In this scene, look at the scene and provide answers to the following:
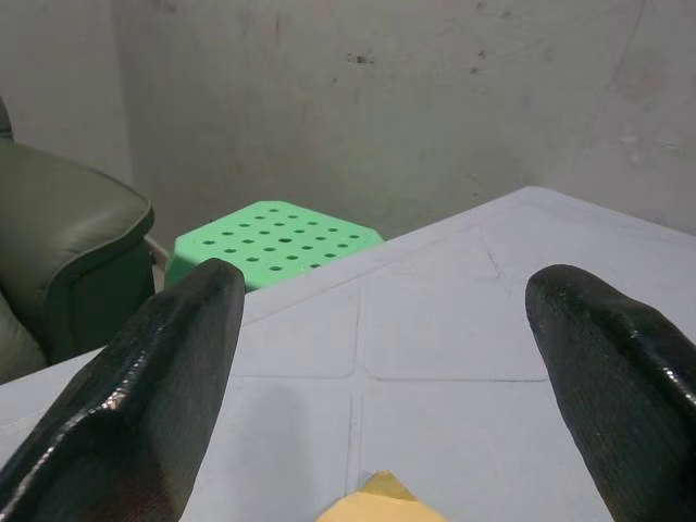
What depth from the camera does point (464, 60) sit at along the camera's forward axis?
2.183 ft

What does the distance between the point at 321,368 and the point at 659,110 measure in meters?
0.55

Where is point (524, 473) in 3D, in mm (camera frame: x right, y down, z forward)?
(74, 91, 183)

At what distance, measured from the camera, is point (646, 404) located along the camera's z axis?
0.06 m

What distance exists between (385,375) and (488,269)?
6.76 inches

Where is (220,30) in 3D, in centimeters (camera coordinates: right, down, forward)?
(-28.0, -49.6, 97.3)

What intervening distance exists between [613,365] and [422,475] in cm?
12.7

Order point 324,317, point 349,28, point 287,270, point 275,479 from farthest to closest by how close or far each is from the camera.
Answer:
1. point 349,28
2. point 287,270
3. point 324,317
4. point 275,479

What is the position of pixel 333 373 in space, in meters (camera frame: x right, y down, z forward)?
(-0.007, 0.060, 0.224)

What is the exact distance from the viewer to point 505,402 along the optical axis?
221 millimetres

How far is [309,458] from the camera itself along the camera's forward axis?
177 millimetres

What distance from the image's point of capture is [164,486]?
65 millimetres

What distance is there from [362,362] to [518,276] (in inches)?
7.08

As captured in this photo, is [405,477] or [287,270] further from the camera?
[287,270]

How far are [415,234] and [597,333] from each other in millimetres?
332

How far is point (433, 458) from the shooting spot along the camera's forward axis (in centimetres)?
18.4

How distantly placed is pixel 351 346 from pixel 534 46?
547 mm

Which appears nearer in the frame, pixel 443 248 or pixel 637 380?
pixel 637 380

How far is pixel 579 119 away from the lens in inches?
23.07

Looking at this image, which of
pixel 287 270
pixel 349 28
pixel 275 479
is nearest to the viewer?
pixel 275 479

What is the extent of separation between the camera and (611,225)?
52.2 cm

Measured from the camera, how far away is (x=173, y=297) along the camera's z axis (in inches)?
2.93

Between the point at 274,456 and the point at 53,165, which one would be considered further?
the point at 53,165
